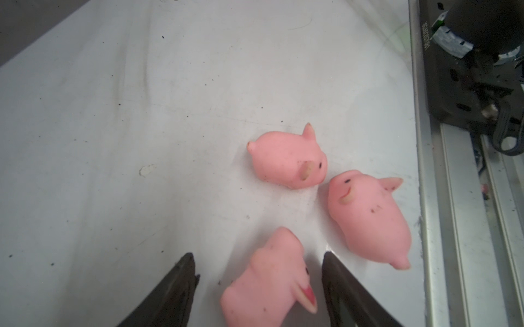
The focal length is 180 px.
Give the along-axis distance from the fingertip plane to the aluminium rail at pixel (459, 227). Use centimeters.
2.1 centimeters
In this wrist-cam shot, is the aluminium rail at pixel (459, 227) on the left or the right side of the fingers?
right
